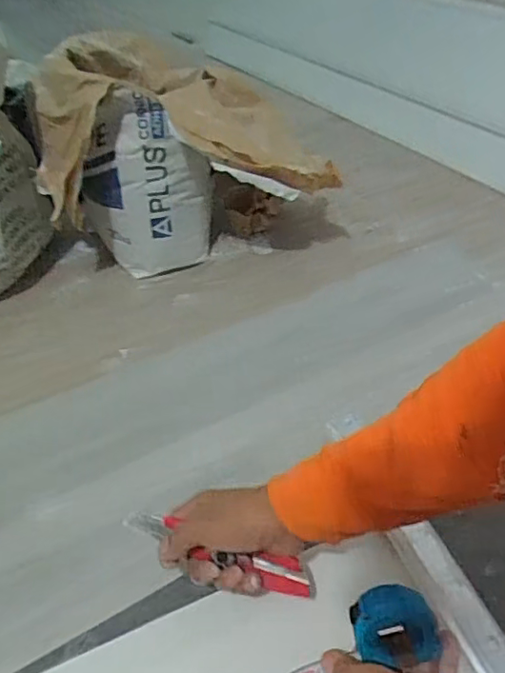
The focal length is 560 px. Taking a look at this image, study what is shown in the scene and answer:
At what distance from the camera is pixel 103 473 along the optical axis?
2.022 ft

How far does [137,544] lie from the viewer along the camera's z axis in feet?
1.829

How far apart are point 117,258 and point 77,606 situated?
1.741 feet

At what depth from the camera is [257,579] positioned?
46.6cm

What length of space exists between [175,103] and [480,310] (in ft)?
1.715

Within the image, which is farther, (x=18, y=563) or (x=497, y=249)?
(x=497, y=249)

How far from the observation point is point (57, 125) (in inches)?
29.67

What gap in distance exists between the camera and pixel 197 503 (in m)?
0.475

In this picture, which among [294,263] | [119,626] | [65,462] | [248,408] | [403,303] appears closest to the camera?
[119,626]

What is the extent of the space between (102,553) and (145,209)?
49.5cm

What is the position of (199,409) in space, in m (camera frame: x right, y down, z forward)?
(-0.064, 0.089, 0.678)

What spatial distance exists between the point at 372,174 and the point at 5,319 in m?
0.736

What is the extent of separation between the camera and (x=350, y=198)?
41.81 inches

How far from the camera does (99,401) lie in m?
0.670

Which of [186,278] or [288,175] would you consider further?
[186,278]

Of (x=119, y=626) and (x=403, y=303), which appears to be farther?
(x=403, y=303)

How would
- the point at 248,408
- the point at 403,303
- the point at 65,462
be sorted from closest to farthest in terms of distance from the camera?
the point at 65,462 → the point at 248,408 → the point at 403,303

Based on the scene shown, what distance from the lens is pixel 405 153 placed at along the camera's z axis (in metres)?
1.182

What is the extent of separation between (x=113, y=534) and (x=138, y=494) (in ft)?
0.169

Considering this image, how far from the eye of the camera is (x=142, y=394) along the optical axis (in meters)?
0.683

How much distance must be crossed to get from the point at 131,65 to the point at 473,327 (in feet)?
2.204

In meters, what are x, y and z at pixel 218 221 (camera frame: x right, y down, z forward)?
(-0.056, -0.191, 0.921)

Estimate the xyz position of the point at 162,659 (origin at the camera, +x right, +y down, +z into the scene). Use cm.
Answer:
(-7.7, 27.5, 47.5)
